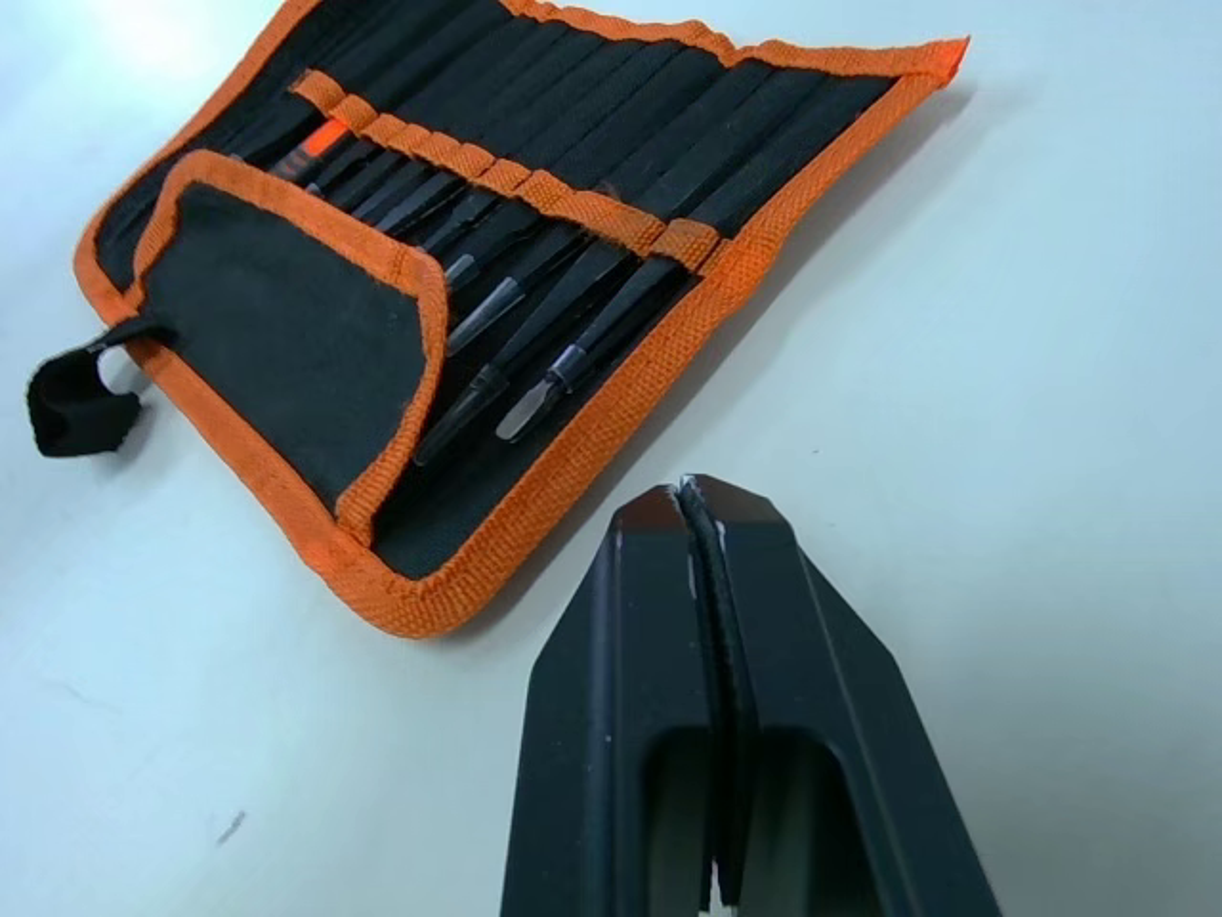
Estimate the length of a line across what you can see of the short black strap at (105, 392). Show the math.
Real size ≈ 2.4 cm
Edge pixels: (83, 347), (127, 435)
Size in pixels = √((127 - 83)² + (435 - 347)²) = 98 px
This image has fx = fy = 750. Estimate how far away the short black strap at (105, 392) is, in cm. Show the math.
Distance = focal length · real size / size in pixels = 750 · 2.4 / 98 = 18.4 cm
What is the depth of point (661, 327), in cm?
13.4
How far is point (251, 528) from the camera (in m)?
0.163
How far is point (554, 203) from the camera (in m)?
0.165
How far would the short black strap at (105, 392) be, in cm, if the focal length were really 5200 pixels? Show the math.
Distance = focal length · real size / size in pixels = 5200 · 2.4 / 98 = 127.3 cm
